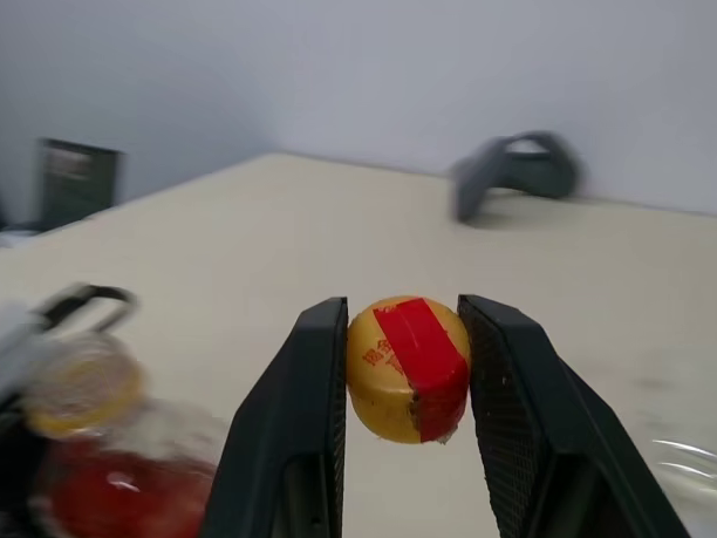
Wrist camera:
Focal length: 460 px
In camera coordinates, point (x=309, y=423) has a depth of 6.2 cm.
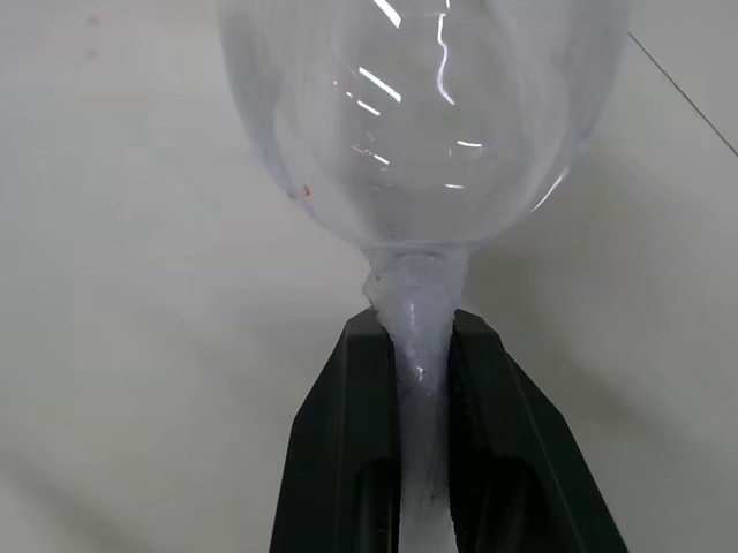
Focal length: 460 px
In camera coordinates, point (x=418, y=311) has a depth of 7.6 cm.
